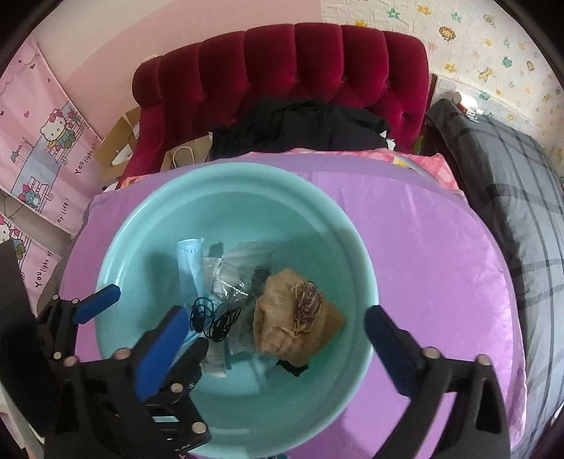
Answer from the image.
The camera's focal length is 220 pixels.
Say the depth of the spot at (261, 346).
A) 307mm
B) 153mm
-> B
How far into the scene is the spot at (316, 330), counting from the camera?
A) 75mm
B) 37mm
C) 152mm
D) 18mm
-> C
Less than 200mm between the lens and the spot at (343, 377)?
A) No
B) Yes
-> B
Tell me the distance between the camera and the spot at (365, 83).
A) 291mm
B) 415mm
C) 591mm
-> C
